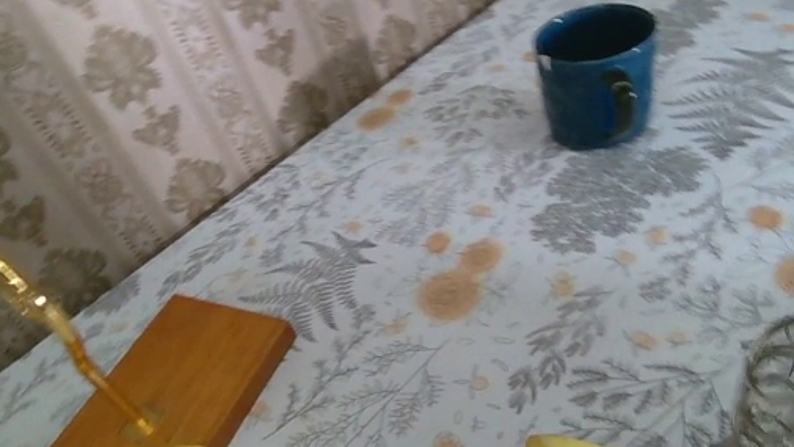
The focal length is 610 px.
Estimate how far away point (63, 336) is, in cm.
32.6
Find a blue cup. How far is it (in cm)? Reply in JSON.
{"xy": [606, 85], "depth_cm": 44.4}
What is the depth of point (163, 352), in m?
0.455
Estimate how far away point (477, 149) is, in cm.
54.9
